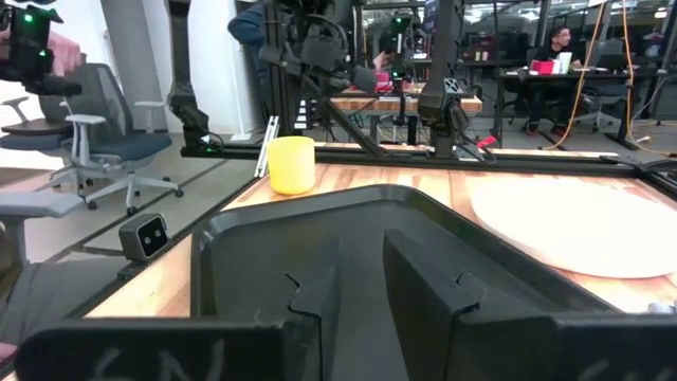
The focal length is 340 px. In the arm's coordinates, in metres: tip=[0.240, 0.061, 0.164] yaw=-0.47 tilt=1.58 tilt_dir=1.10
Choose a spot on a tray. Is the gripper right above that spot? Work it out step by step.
Tray: at (349, 243)
Spot straight below the gripper: below the image
Gap right in the image ≈ -0.008 m
Gap up in the image ≈ 0.307 m
Image right, in the arm's axes = (cos(yaw), sin(yaw)) = (cos(-0.47), sin(-0.47)) = (0.892, -0.453)
Image up, in the arm's axes = (-sin(yaw), cos(yaw)) = (0.453, 0.892)
Move = gap right × image right + gap up × image up = -0.008 × (0.892, -0.453) + 0.307 × (0.453, 0.892) = (0.132, 0.277) m
Target = tip + move = (0.240, 0.061) + (0.132, 0.277) = (0.372, 0.338) m
Distance to move = √(0.132² + 0.277²) = 0.307 m
Lined up (within 0.02 m)? 0.307 ≥ 0.02, so no
